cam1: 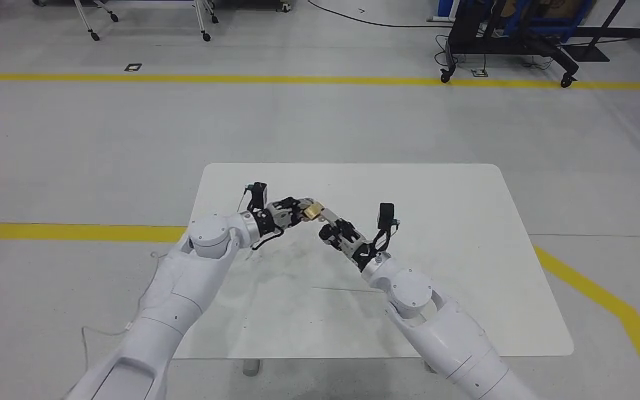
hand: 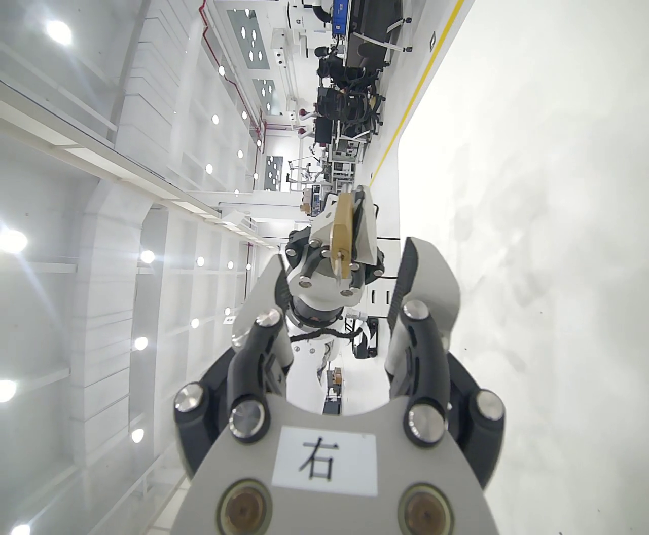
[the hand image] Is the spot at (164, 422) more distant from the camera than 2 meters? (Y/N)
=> Y
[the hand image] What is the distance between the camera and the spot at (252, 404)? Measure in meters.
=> 0.07
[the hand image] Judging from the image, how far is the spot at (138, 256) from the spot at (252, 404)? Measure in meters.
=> 5.25
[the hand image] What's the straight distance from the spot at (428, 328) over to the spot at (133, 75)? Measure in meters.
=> 5.92
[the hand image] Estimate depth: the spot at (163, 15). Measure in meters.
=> 4.15
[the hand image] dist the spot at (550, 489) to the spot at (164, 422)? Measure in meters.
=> 6.19
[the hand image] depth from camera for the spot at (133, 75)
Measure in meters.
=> 3.82
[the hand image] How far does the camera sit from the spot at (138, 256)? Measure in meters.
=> 4.13
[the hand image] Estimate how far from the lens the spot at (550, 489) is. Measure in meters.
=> 0.16
